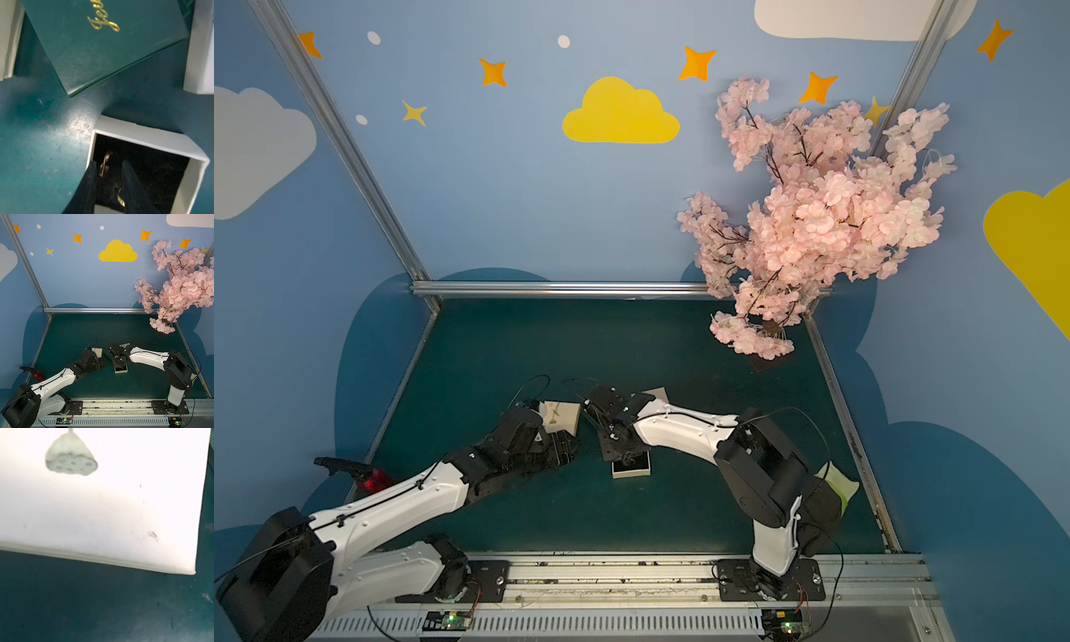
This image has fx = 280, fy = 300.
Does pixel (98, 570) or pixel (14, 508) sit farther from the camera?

Probably pixel (98, 570).

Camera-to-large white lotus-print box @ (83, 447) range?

10.9 cm.

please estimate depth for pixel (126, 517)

About 11.1 cm.

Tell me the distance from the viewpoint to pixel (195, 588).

It's about 15.4 cm away.

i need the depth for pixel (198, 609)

Around 15.4 cm.

